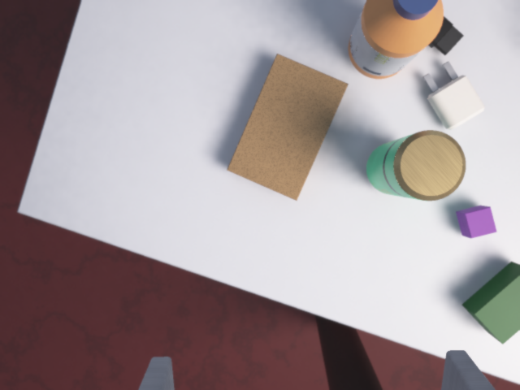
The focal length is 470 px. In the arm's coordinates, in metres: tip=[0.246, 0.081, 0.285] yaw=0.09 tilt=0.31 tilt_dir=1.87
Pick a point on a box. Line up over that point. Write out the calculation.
Box: at (287, 127)
Spot straight below the gripper: (294, 240)
Error right in the picture ≈ -0.006 m
Error up in the picture ≈ 0.115 m
Picture right, in the arm's axes = (cos(yaw), sin(yaw)) = (cos(0.09), sin(0.09)) = (0.996, 0.090)
Picture up, in the arm's axes = (-sin(yaw), cos(yaw)) = (-0.090, 0.996)
Move = error right * picture right + error up * picture up = -0.006 * (0.996, 0.090) + 0.115 * (-0.090, 0.996) = (-0.016, 0.114) m
Goal = tip + move = (0.246, 0.081) + (-0.016, 0.114) = (0.230, 0.195) m
Distance to move = sqrt((-0.016)^2 + 0.114^2) = 0.115 m
Lined up before the move (within 0.02 m)? 0.115 >= 0.02, so no
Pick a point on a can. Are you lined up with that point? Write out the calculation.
Can: at (418, 166)
Spot straight below the gripper: (294, 240)
Error right in the picture ≈ 0.091 m
Error up in the picture ≈ 0.073 m
Picture right, in the arm's axes = (cos(yaw), sin(yaw)) = (cos(0.09), sin(0.09)) = (0.996, 0.090)
Picture up, in the arm's axes = (-sin(yaw), cos(yaw)) = (-0.090, 0.996)
Move = error right * picture right + error up * picture up = 0.091 * (0.996, 0.090) + 0.073 * (-0.090, 0.996) = (0.084, 0.081) m
Goal = tip + move = (0.246, 0.081) + (0.084, 0.081) = (0.330, 0.162) m
Distance to move = sqrt(0.084^2 + 0.081^2) = 0.117 m
Lined up (within 0.02 m)? 0.117 >= 0.02, so no
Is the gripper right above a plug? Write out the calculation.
Plug: at (453, 98)
Spot straight below the gripper: (294, 240)
Error right in the picture ≈ 0.156 m
Error up in the picture ≈ 0.139 m
Picture right, in the arm's axes = (cos(yaw), sin(yaw)) = (cos(0.09), sin(0.09)) = (0.996, 0.090)
Picture up, in the arm's axes = (-sin(yaw), cos(yaw)) = (-0.090, 0.996)
Move = error right * picture right + error up * picture up = 0.156 * (0.996, 0.090) + 0.139 * (-0.090, 0.996) = (0.143, 0.152) m
Goal = tip + move = (0.246, 0.081) + (0.143, 0.152) = (0.389, 0.233) m
Distance to move = sqrt(0.143^2 + 0.152^2) = 0.209 m
Lined up (within 0.02 m)? 0.209 >= 0.02, so no
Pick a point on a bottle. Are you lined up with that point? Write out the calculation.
Bottle: at (392, 34)
Spot straight below the gripper: (294, 240)
Error right in the picture ≈ 0.078 m
Error up in the picture ≈ 0.176 m
Picture right, in the arm's axes = (cos(yaw), sin(yaw)) = (cos(0.09), sin(0.09)) = (0.996, 0.090)
Picture up, in the arm's axes = (-sin(yaw), cos(yaw)) = (-0.090, 0.996)
Move = error right * picture right + error up * picture up = 0.078 * (0.996, 0.090) + 0.176 * (-0.090, 0.996) = (0.062, 0.182) m
Goal = tip + move = (0.246, 0.081) + (0.062, 0.182) = (0.308, 0.263) m
Distance to move = sqrt(0.062^2 + 0.182^2) = 0.192 m
Lined up (within 0.02 m)? 0.192 >= 0.02, so no
